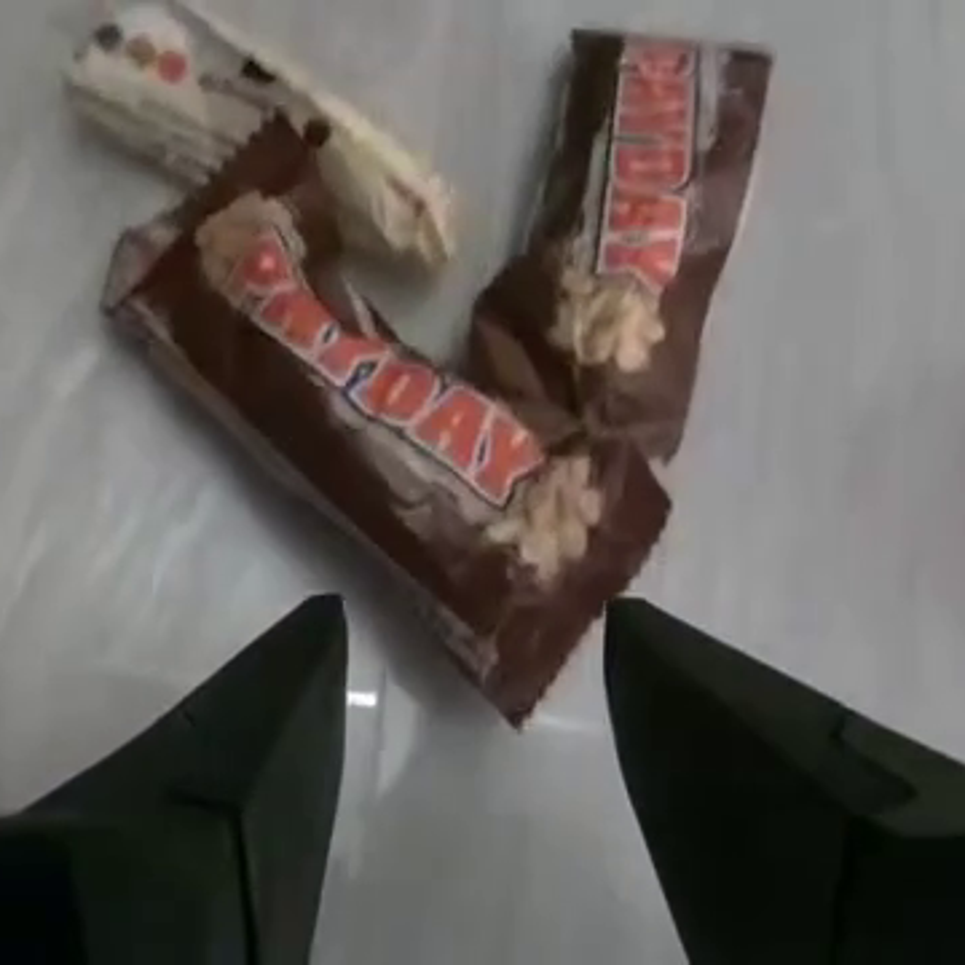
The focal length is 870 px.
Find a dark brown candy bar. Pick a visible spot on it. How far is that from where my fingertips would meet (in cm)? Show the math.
Where the fingertips would meet: pixel (478, 635), depth ≈ 10.9 cm
Dark brown candy bar: pixel (588, 320), depth ≈ 14.2 cm
Ahead = object depth − fingertip depth = 14.2 − 10.9 = 3.3 cm
Right of the fingertips ≈ 2.1 cm
Down from the fingertips ≈ -4.6 cm
Total distance = √(ahead² + right² + down²) = √(3.3² + 2.1² + (-4.6)²) = 6.0 cm
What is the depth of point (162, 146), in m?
0.151
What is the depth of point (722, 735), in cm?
7.6
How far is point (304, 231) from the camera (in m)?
0.137
